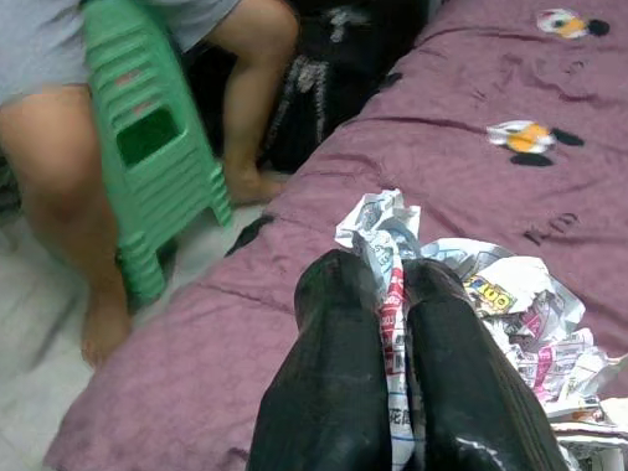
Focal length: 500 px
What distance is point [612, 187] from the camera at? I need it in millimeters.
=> about 598 mm
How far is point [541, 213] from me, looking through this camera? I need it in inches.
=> about 22 in
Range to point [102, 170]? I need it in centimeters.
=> about 76 cm
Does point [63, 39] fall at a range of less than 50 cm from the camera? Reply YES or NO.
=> NO
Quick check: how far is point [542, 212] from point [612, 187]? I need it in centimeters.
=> about 11 cm
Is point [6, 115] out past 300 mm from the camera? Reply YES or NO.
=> YES
